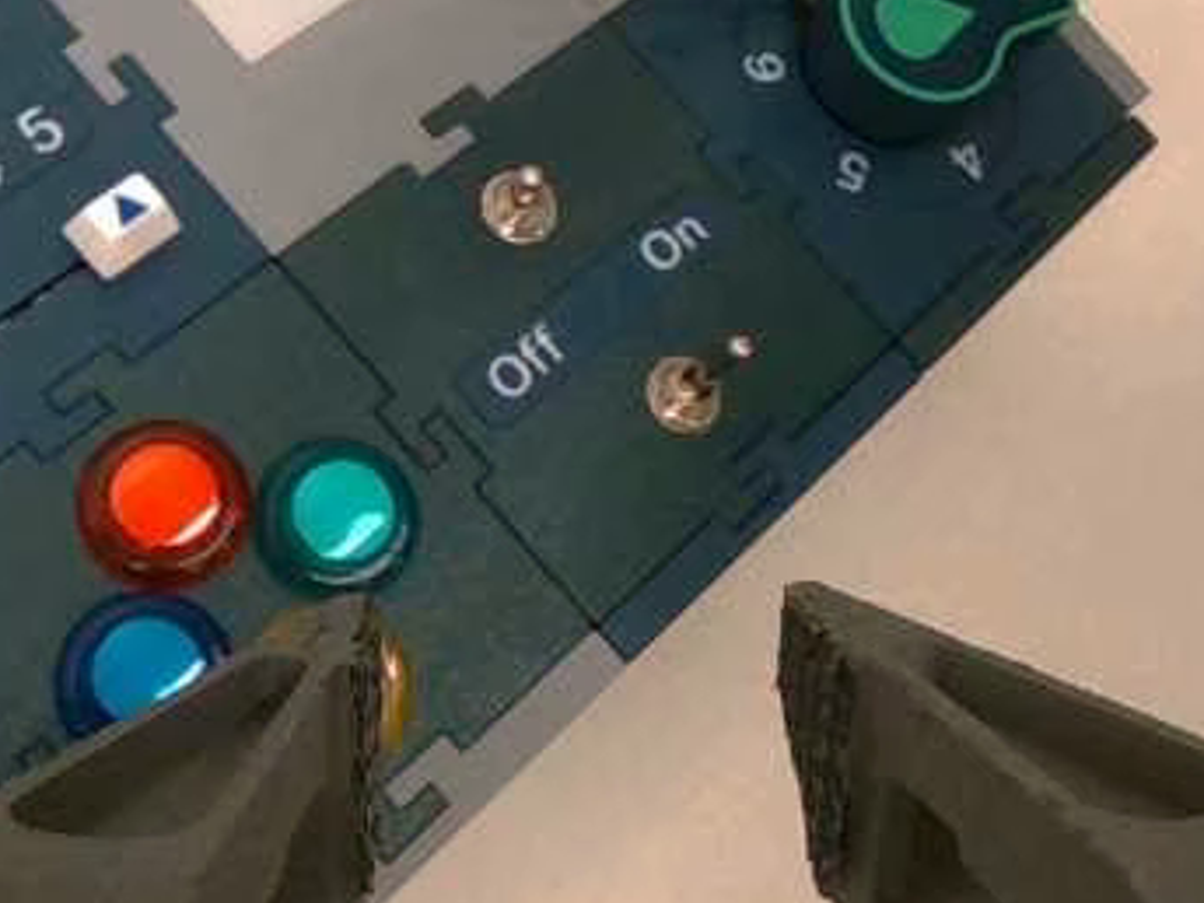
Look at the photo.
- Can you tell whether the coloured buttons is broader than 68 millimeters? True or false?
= false
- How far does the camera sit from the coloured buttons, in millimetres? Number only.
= 281
